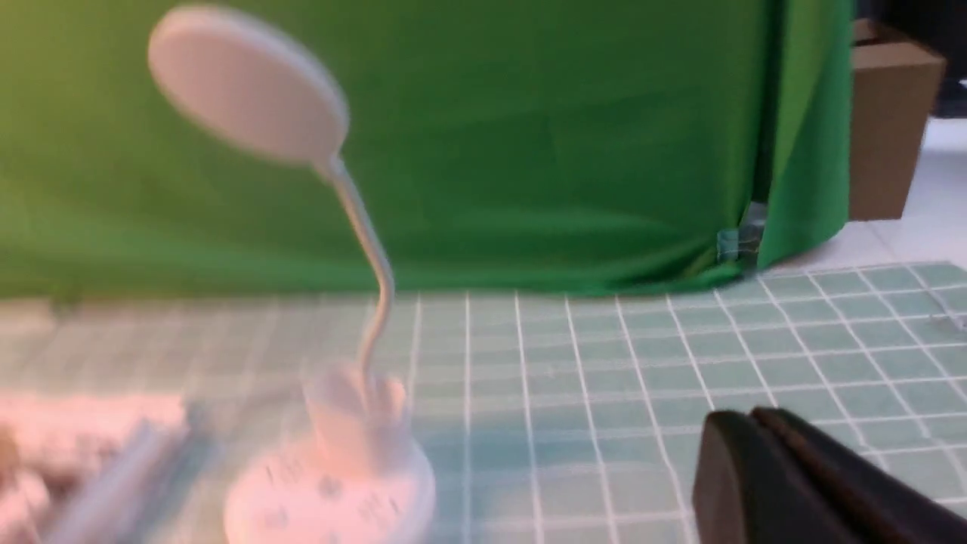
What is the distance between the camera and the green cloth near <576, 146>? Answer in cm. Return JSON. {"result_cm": 60.4}
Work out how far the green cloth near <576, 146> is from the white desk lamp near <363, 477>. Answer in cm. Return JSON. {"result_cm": 33.3}
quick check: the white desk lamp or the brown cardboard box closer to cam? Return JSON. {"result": "white desk lamp"}
